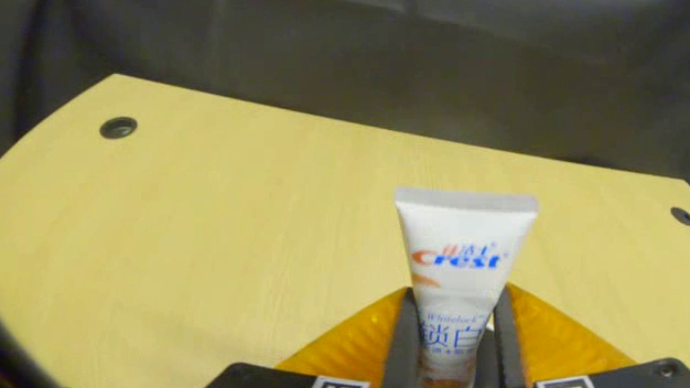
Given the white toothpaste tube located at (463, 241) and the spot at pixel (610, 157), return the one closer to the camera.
the white toothpaste tube located at (463, 241)
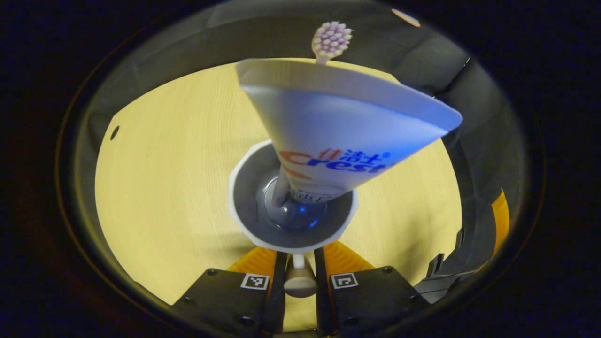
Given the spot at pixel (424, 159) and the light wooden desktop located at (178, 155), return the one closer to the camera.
the light wooden desktop located at (178, 155)
